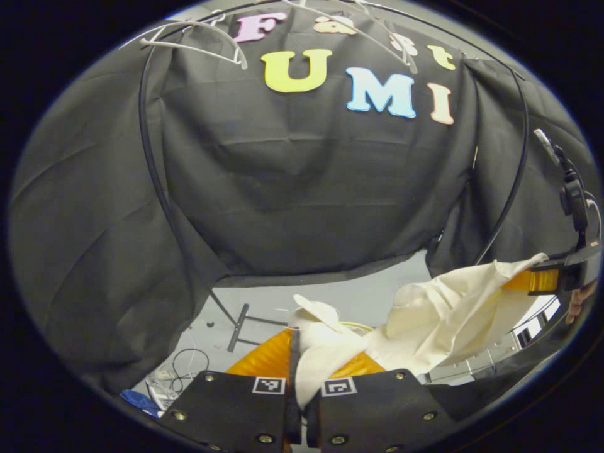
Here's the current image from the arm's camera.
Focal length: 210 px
sensor-to-spot at pixel (203,332) distance: 107.2 cm
the spot at pixel (328,192) z-depth: 99.4 cm
the spot at pixel (275,129) depth from viewpoint: 79.9 cm
distance camera to the spot at pixel (182,281): 100.9 cm
viewer distance to the spot at pixel (210,269): 124.3 cm
